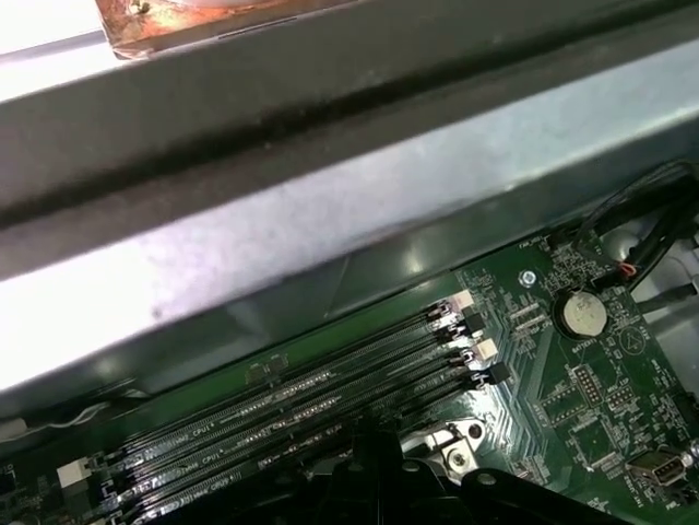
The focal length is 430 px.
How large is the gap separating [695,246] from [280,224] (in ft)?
0.894

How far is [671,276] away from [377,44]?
0.831 ft

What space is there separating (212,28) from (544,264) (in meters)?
0.204

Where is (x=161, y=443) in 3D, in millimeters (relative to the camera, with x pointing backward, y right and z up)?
(-160, -70, -65)

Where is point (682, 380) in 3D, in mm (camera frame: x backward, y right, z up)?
(-205, 160, -53)

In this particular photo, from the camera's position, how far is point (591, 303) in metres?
0.188

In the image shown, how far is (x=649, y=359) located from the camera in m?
0.192

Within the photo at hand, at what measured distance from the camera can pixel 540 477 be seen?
17.4 centimetres

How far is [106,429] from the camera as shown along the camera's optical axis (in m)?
0.160

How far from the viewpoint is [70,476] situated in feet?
0.460

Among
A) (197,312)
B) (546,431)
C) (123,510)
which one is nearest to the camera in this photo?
(197,312)

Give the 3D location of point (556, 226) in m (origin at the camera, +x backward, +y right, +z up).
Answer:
(-0.201, 0.097, 0.019)

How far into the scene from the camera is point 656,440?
18.3 centimetres

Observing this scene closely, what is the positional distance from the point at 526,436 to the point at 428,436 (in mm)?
43

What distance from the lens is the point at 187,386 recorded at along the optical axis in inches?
6.56

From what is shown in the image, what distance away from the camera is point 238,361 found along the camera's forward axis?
0.171m

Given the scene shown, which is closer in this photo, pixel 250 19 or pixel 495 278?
pixel 495 278

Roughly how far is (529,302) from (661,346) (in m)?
0.078

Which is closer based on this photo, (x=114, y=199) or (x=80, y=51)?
(x=114, y=199)

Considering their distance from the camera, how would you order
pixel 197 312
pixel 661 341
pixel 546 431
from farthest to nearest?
pixel 661 341
pixel 546 431
pixel 197 312

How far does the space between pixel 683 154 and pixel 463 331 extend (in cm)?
11.2

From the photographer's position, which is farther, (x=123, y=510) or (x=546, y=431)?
(x=546, y=431)

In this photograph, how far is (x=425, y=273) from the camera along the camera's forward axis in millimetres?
181
